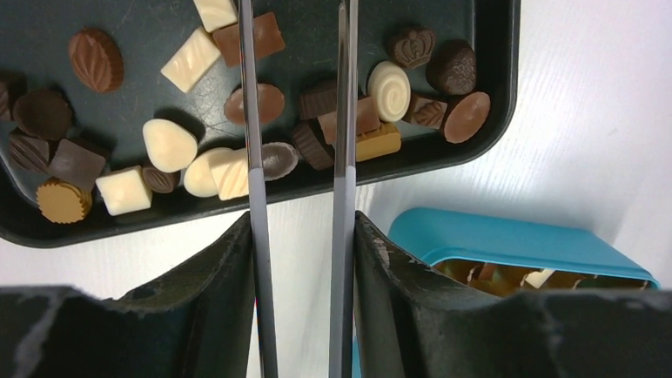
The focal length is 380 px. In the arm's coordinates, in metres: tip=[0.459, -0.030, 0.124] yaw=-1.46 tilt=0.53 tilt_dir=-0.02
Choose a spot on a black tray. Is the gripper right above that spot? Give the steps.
Black tray: at (14, 5)
Going straight down, the gripper lands at: (294, 149)
Error right in the image ≈ -0.154 m
Error up in the image ≈ 0.085 m
Image right, in the arm's axes = (cos(yaw), sin(yaw)) = (cos(-1.46), sin(-1.46)) = (0.111, -0.994)
Image up, in the arm's axes = (-sin(yaw), cos(yaw)) = (0.994, 0.111)
Move = error right * image right + error up * image up = -0.154 * (0.111, -0.994) + 0.085 * (0.994, 0.111) = (0.067, 0.163) m
Target = tip + move = (0.459, -0.030) + (0.067, 0.163) = (0.526, 0.133) m
Distance to move = sqrt(0.067^2 + 0.163^2) = 0.176 m
Lined up (within 0.02 m)? 0.176 >= 0.02, so no
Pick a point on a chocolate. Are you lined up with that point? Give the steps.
Chocolate: at (96, 60)
Going straight down, the gripper lands at: (294, 149)
Error right in the image ≈ -0.110 m
Error up in the image ≈ 0.055 m
Image right, in the arm's axes = (cos(yaw), sin(yaw)) = (cos(-1.46), sin(-1.46)) = (0.111, -0.994)
Image up, in the arm's axes = (-sin(yaw), cos(yaw)) = (0.994, 0.111)
Move = error right * image right + error up * image up = -0.110 * (0.111, -0.994) + 0.055 * (0.994, 0.111) = (0.042, 0.115) m
Target = tip + move = (0.459, -0.030) + (0.042, 0.115) = (0.501, 0.085) m
Distance to move = sqrt(0.042^2 + 0.115^2) = 0.122 m
Lined up (within 0.02 m)? 0.122 >= 0.02, so no
